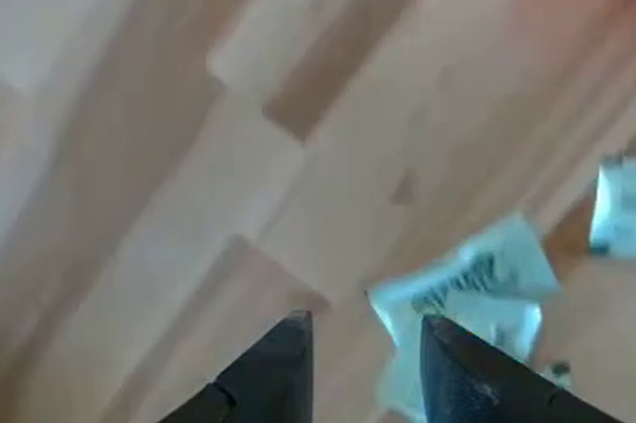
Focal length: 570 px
My fingers vs the sachet at 459,297: how far apart, left to right?
=> 39 millimeters right
How far does the sachet at 459,297 lie from the point of view of this shot?
=> approximately 206 millimeters
